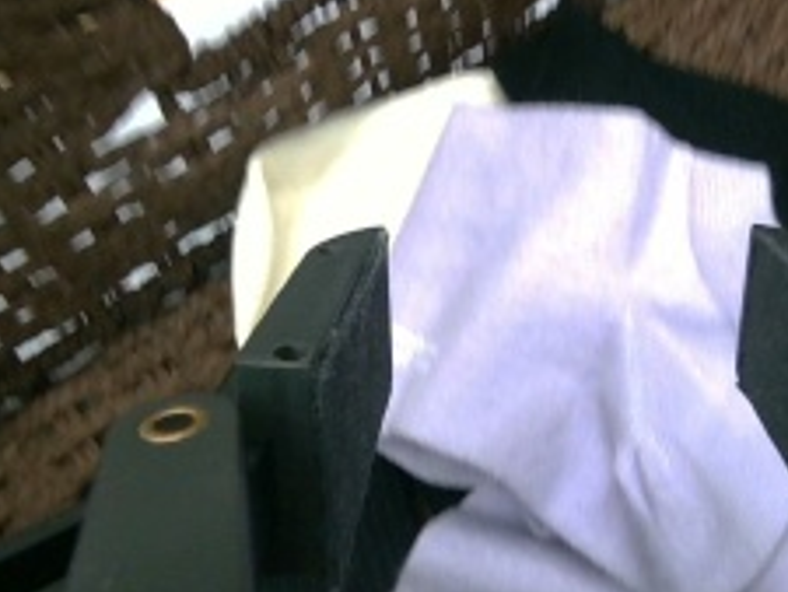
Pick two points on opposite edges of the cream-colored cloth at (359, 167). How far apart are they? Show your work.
True size ≈ 8.5 cm
Edges: (233, 259), (488, 74)
Apparent size = √((488 - 233)² + (259 - 74)²) = 315 px
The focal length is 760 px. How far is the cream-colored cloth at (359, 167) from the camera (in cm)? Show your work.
Distance = focal length × true size / apparent size = 760 × 8.5 / 315 = 20.5 cm
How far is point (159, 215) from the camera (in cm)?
19.7
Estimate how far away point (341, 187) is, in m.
0.200
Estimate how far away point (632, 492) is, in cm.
14.1
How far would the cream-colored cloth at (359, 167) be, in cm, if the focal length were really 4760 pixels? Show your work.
Distance = focal length × true size / apparent size = 4760 × 8.5 / 315 = 128.4 cm
